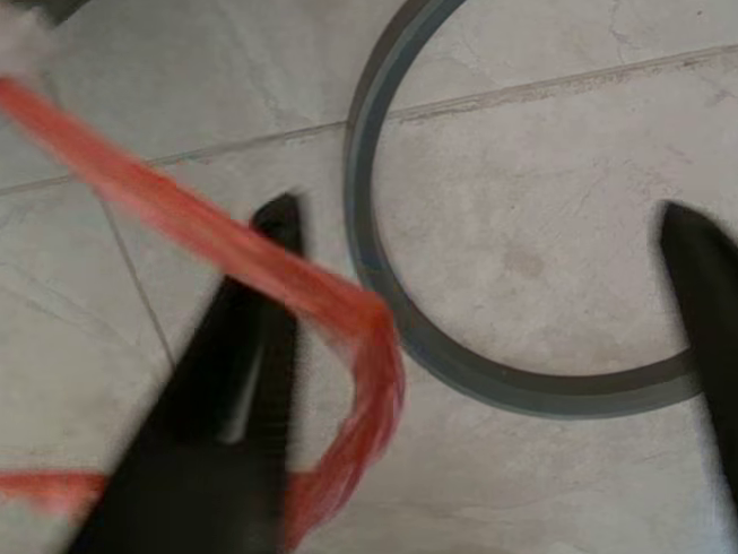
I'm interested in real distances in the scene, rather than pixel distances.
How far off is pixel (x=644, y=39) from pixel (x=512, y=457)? Approx. 9.5 inches
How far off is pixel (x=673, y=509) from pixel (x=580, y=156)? Approx. 9.7 inches
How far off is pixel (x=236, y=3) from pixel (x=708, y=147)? Approx. 8.7 inches
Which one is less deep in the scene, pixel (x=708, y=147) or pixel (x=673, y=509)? Pixel (x=708, y=147)
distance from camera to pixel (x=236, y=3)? Approx. 11.7 inches
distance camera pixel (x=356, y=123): Approx. 12.4 inches
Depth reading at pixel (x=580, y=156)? Approx. 12.9 inches
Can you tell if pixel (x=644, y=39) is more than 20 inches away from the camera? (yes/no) No
